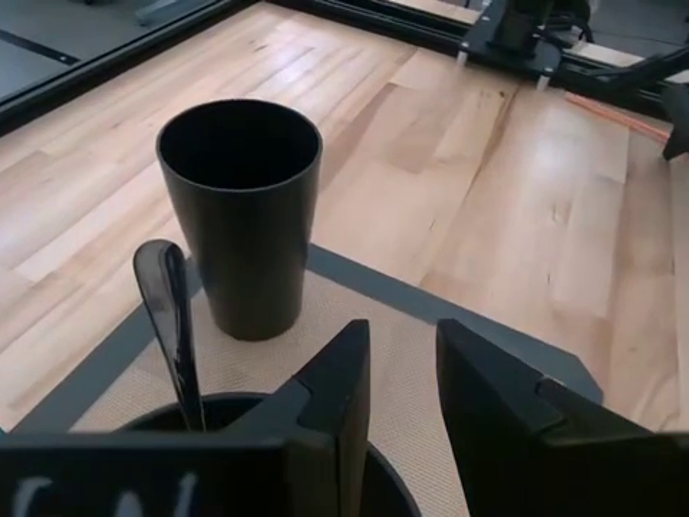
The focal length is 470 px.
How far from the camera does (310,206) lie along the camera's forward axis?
9.58 inches

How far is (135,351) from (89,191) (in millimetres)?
164

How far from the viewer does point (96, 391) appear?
10.70 inches

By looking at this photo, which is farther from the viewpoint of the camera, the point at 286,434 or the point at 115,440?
the point at 286,434

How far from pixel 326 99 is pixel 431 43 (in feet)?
0.715

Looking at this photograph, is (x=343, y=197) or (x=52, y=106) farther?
(x=52, y=106)

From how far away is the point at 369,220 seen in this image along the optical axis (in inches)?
15.45

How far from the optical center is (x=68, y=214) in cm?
36.6

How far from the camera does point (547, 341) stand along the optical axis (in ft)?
1.057

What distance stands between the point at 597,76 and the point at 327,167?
0.400 metres

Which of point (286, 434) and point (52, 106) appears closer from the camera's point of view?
point (286, 434)

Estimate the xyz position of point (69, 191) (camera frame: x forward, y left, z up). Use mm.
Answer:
(382, 221, 54)

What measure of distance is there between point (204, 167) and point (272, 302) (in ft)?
0.278

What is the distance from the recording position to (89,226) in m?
0.359

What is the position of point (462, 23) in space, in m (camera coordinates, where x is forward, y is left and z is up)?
(0.668, -0.173, 0.341)

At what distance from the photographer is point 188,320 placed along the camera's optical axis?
192 millimetres

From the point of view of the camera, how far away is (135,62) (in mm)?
531

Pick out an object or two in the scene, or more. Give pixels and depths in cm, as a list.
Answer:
- black cup (241, 216): 21.2 cm
- black spoon (170, 329): 18.7 cm
